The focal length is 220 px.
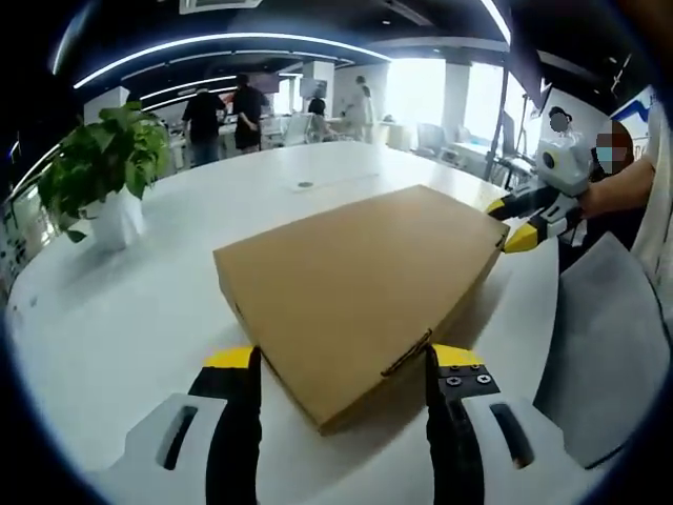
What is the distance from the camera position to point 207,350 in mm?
178

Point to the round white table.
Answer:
(127, 326)

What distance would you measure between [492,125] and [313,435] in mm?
5152

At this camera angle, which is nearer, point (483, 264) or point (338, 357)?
point (338, 357)

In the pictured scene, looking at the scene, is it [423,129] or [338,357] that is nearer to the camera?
[338,357]

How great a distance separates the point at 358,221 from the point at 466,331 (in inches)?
6.81

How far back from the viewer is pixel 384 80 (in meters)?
4.403

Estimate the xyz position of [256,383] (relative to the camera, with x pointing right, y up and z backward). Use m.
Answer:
(-0.040, -0.060, -0.082)

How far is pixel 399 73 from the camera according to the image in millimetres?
4091

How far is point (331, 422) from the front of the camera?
0.247 ft

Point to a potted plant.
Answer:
[100,174]

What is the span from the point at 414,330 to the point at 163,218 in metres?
0.568

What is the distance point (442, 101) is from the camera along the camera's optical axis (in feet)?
12.441

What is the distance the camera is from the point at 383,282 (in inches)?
5.63

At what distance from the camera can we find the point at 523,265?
0.315 metres

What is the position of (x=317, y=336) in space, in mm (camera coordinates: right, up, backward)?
(-14, -43, -107)

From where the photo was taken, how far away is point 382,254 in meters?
0.168

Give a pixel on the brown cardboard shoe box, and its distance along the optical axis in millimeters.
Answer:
[363,289], 136 millimeters

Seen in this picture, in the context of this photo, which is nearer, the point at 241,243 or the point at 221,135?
the point at 241,243

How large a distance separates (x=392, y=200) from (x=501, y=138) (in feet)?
3.648
